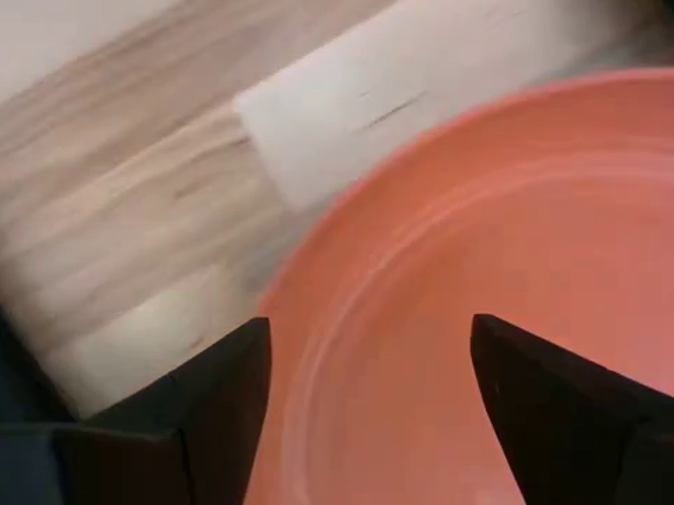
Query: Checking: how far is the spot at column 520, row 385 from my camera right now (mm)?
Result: about 84 mm
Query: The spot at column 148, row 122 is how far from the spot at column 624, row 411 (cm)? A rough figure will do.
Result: about 16 cm
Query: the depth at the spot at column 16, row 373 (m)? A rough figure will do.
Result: about 0.15 m
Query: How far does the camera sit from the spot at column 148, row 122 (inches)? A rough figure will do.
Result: about 6 in
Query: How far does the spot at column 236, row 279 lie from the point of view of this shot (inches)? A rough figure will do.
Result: about 6 in
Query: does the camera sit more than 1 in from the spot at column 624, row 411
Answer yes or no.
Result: yes
